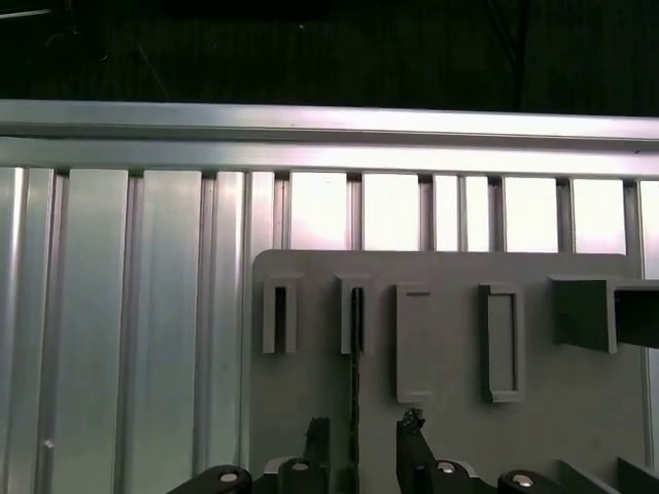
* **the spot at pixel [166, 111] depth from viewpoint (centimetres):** 22.1
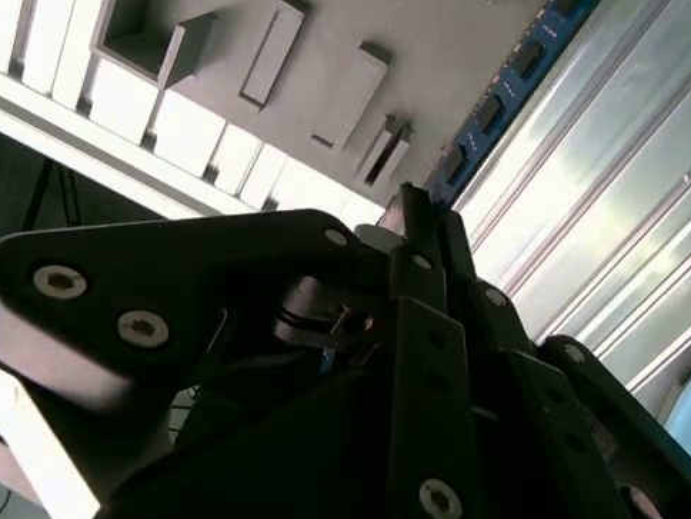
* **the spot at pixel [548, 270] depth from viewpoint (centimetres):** 34.8
